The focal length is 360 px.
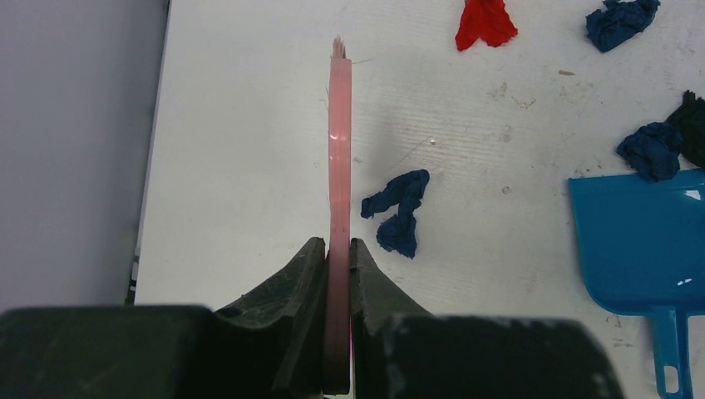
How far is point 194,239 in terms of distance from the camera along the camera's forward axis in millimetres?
387

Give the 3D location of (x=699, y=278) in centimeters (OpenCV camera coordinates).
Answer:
(28.2, 6.1, 28.8)

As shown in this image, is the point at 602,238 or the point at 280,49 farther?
the point at 280,49

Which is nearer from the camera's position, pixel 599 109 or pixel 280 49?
pixel 599 109

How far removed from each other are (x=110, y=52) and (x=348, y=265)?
407 mm

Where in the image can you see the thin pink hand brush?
(340, 150)

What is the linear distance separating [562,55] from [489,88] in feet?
0.210

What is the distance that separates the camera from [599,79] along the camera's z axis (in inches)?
11.73

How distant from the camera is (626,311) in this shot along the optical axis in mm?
285

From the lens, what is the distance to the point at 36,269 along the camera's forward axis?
13.68 inches

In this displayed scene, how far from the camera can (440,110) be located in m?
0.326

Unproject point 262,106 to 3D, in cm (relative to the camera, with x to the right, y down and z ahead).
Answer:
(-8.9, -9.8, 36.3)

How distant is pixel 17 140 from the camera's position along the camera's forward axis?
310 mm

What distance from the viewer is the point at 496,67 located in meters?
0.314

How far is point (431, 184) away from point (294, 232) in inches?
5.60

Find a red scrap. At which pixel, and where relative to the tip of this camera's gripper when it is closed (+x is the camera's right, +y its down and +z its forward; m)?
(485, 22), offset (0.122, -0.174, 0.160)

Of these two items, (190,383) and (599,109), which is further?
(599,109)

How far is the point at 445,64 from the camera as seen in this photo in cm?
32.3

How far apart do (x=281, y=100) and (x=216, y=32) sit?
102 millimetres

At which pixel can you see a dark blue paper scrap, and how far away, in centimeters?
(400,213), 33.1 centimeters
